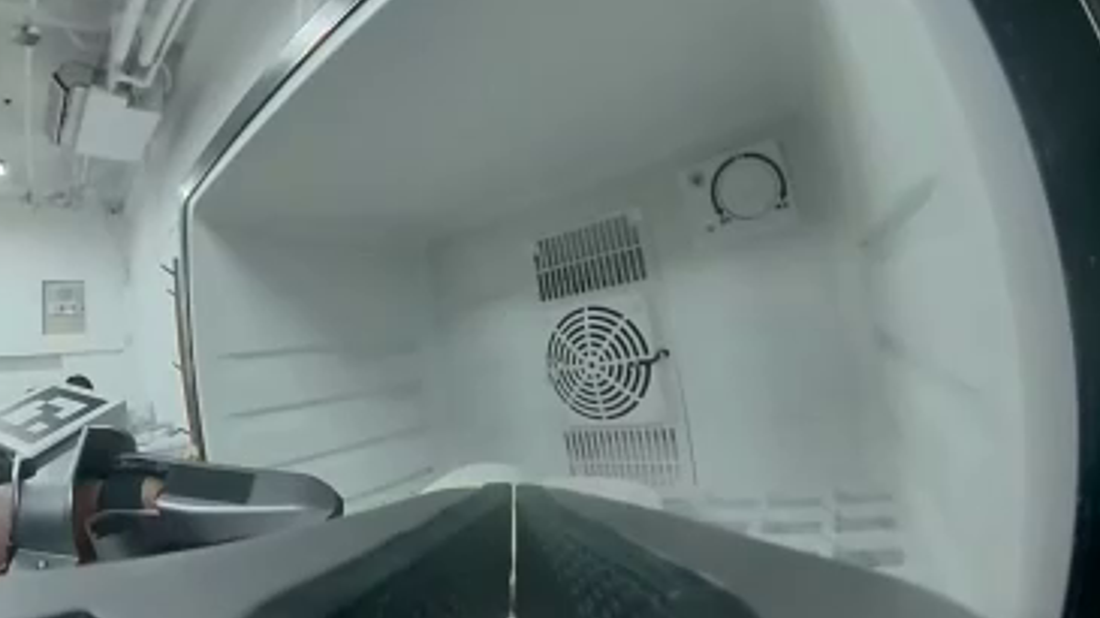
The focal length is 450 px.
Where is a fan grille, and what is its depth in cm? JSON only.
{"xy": [604, 369], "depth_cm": 30.0}
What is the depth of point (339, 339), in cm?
34.4
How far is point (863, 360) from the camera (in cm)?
21.0
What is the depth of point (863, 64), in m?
0.093
